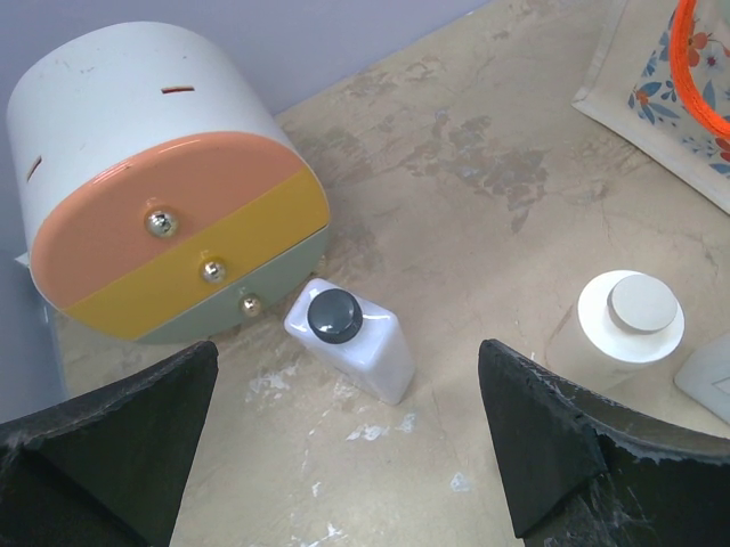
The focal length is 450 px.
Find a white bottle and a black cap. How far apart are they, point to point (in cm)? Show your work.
White bottle: pixel (624, 325), depth ≈ 28.7 cm
Black cap: pixel (333, 313), depth ≈ 29.1 cm
Offset in the image plane ≈ 19.0 cm
Depth offset = 29.1 − 28.7 = 0.4 cm
Distance = √(offset in the image plane² + depth offset²) = √(19.0² + 0.4²) = 19.0 cm
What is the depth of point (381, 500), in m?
0.404
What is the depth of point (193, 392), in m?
0.128
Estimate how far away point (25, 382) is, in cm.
48.3
